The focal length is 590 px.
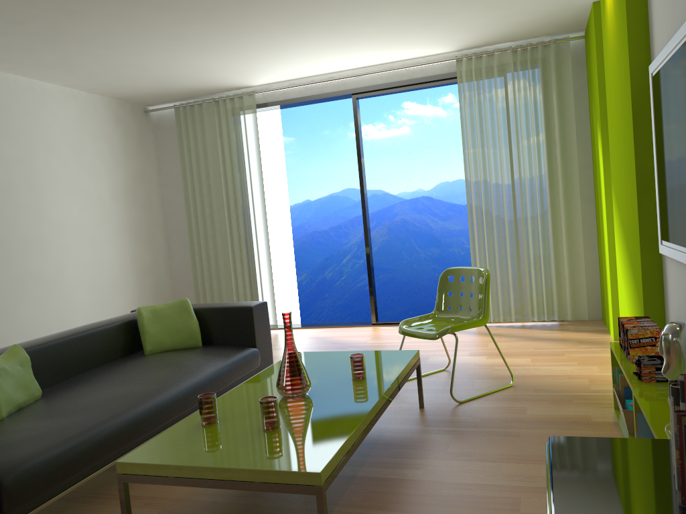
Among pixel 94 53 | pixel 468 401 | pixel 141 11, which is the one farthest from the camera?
pixel 94 53

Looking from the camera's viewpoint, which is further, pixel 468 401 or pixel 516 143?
pixel 516 143

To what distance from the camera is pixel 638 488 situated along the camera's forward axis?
1.16 meters

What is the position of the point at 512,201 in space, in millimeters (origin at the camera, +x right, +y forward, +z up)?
(1599, 5592, 527)

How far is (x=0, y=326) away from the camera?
4.78 meters

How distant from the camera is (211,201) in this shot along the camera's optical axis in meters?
6.62

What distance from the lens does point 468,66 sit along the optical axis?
5.62 meters

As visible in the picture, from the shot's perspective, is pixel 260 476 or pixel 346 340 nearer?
pixel 260 476

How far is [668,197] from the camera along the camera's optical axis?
2.71 metres

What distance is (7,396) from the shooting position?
282 cm

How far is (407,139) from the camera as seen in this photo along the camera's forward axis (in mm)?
12139

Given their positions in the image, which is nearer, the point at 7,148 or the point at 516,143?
the point at 7,148

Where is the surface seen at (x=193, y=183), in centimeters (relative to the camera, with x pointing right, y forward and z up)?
(-168, 667, 83)

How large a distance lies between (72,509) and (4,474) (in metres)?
0.52

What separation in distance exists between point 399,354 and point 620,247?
5.57 ft

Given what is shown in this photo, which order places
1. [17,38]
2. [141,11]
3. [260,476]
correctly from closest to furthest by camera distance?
[260,476] < [141,11] < [17,38]

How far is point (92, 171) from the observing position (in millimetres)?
5885

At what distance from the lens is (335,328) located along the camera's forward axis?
632 cm

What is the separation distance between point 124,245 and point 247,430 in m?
4.39

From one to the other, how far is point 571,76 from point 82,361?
15.1 ft

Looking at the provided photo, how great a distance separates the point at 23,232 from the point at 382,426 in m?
3.62

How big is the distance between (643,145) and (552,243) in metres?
2.49

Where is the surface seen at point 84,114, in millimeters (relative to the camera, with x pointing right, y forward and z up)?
(-2538, 5823, 1395)
